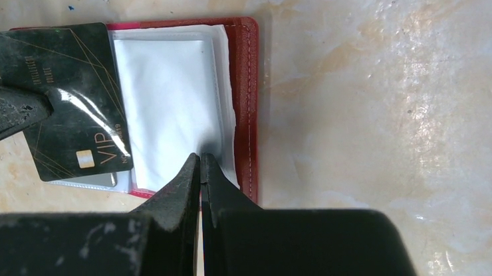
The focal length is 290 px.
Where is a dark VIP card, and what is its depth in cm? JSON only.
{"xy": [54, 60], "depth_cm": 14.9}
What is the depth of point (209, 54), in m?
0.127
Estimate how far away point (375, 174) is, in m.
0.126
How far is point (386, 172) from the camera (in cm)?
12.4
